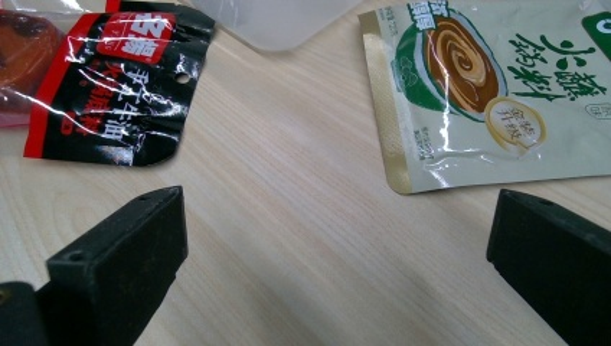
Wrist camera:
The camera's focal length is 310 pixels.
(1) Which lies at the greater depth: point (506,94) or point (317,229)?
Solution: point (506,94)
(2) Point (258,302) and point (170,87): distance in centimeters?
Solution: 12.1
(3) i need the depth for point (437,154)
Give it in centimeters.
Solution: 14.3
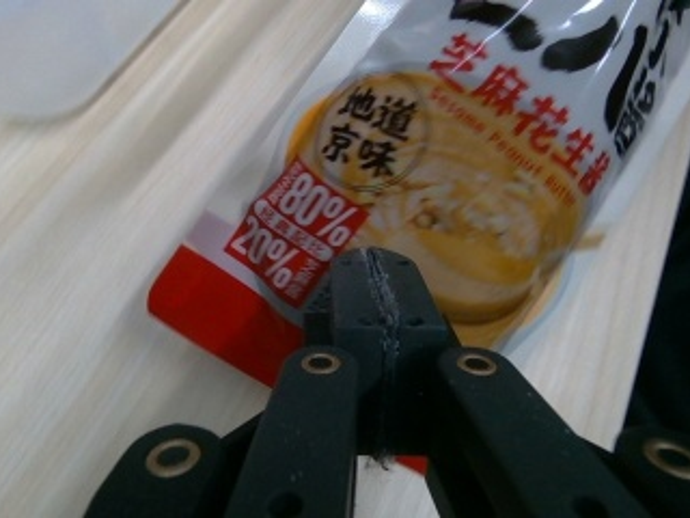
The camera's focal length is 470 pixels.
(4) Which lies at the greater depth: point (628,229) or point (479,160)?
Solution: point (628,229)
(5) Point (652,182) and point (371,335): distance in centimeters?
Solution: 16.0
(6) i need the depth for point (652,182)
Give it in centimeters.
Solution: 18.3
